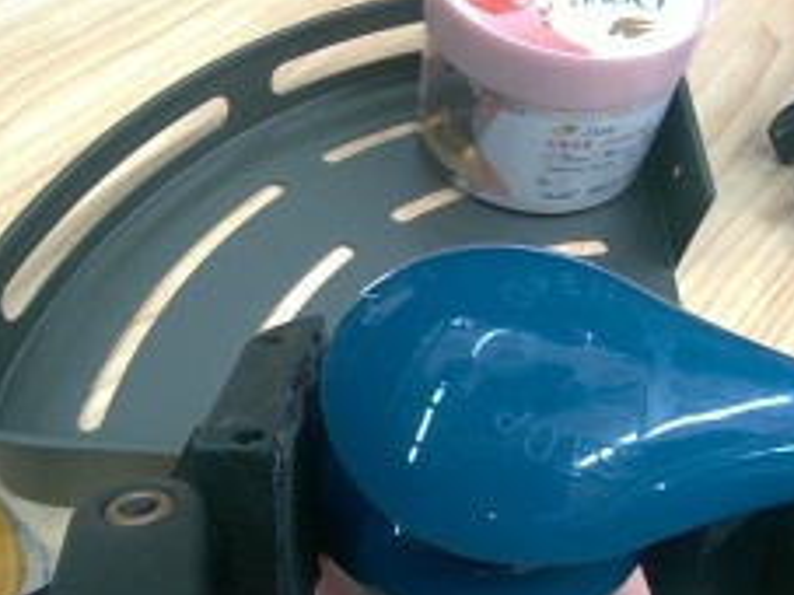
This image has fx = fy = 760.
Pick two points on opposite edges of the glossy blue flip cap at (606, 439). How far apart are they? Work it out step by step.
Actual span: about 3.2 cm
Edges: (606, 271), (606, 558)
Span in pixels = 558 - 271 = 287 px
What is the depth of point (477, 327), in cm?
8.1
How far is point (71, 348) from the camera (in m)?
0.245
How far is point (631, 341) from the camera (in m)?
0.081
